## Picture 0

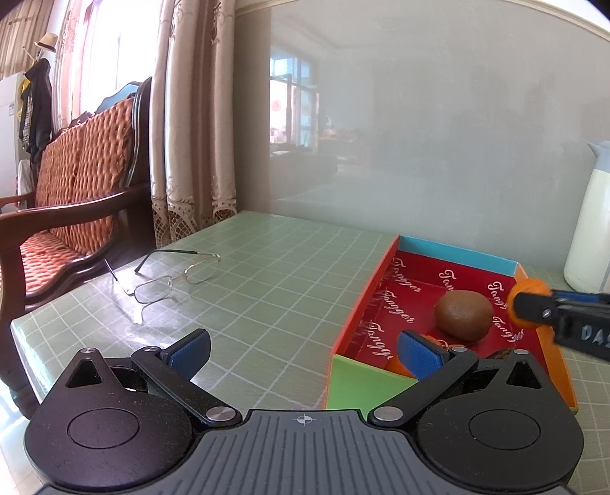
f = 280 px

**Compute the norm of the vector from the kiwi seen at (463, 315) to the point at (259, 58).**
0.654 meters

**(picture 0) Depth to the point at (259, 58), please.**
0.531 meters

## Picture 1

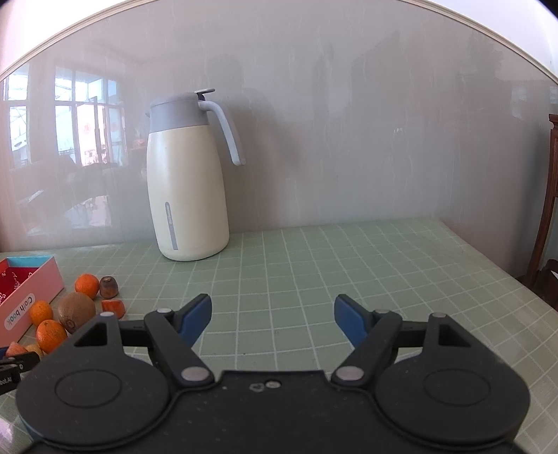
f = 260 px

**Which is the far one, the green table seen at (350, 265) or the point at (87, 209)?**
the point at (87, 209)

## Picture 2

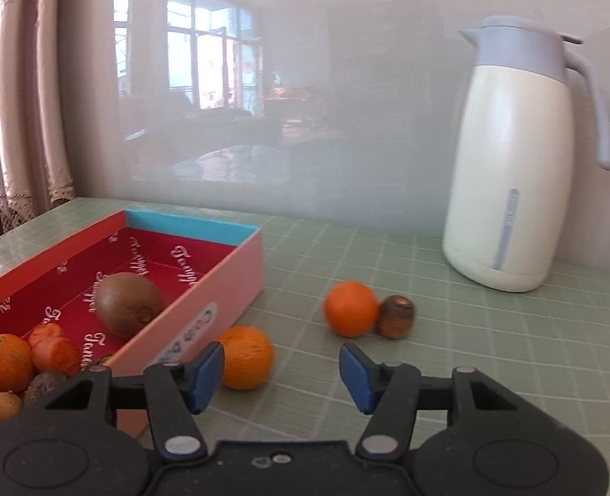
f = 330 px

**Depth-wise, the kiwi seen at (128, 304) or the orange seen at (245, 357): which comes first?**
the orange

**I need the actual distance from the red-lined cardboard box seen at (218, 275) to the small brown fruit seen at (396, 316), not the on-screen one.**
0.124 meters

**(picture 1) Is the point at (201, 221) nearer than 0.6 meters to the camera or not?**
yes

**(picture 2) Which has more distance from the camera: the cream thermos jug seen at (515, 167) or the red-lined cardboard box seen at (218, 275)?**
the cream thermos jug

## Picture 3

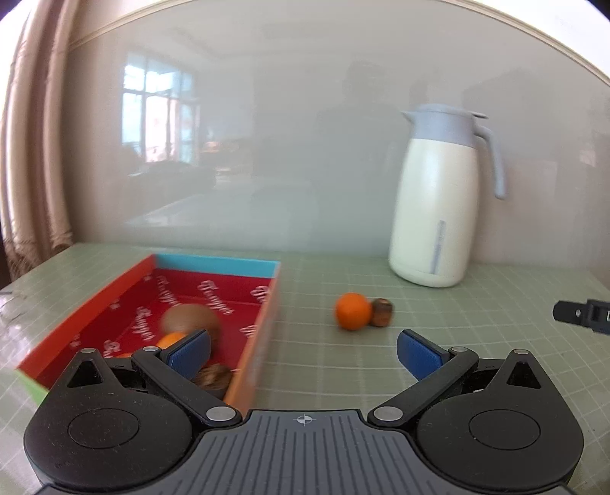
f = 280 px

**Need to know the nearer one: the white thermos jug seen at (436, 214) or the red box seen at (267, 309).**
the red box

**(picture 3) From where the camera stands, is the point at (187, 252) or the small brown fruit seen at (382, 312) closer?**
the small brown fruit seen at (382, 312)

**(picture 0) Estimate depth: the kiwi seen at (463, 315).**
0.226 meters

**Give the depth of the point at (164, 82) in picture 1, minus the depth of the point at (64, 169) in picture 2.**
-0.149 meters

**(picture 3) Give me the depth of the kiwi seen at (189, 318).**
0.229 meters

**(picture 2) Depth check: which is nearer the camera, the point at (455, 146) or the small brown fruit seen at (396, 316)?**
the small brown fruit seen at (396, 316)

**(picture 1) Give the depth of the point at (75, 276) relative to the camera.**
0.354 meters

